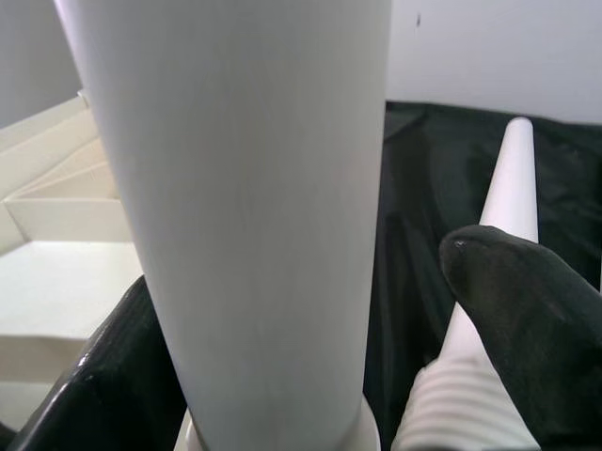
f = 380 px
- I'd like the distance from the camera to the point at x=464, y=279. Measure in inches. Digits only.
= 3.5
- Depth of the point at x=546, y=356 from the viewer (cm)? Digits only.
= 6.2
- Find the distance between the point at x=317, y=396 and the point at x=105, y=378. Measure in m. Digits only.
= 0.033
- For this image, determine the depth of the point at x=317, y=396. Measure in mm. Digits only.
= 64
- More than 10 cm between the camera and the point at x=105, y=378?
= No.
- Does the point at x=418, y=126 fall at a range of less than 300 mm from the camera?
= No.
